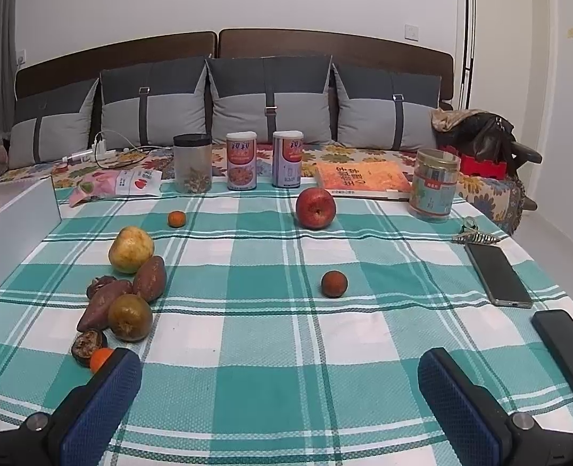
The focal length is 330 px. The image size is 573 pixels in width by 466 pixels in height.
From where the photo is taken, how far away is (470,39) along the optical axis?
1650 mm

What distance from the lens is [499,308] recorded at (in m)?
0.366

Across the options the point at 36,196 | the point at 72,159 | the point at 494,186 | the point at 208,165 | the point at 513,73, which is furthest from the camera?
the point at 513,73

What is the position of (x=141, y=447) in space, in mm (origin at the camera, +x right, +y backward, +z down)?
(-115, -200, 168)

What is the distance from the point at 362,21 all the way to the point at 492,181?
1089 mm

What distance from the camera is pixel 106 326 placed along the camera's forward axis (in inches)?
12.17

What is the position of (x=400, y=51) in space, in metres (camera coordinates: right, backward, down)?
(0.618, -1.501, -0.988)

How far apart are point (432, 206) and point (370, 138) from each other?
0.981 metres

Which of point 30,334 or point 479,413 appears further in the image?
point 30,334

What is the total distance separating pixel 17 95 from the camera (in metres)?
1.343

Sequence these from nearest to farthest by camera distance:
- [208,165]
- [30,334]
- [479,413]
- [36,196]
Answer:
1. [479,413]
2. [30,334]
3. [36,196]
4. [208,165]

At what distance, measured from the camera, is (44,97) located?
130.9cm

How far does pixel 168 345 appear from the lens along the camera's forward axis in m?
0.305

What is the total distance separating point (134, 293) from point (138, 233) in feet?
0.299

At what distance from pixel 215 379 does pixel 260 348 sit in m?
0.059

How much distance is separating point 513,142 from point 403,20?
3.012 ft

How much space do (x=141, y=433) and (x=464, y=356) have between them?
32.3 centimetres

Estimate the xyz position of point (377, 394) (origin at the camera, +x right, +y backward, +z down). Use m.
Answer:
(0.083, -0.261, 0.144)

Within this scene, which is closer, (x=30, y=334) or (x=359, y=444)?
(x=359, y=444)

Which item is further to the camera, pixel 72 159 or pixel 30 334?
pixel 72 159

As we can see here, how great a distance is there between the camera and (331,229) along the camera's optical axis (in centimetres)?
54.5

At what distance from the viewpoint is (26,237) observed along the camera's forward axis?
17.15 inches

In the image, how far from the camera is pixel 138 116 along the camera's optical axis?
1.348 metres
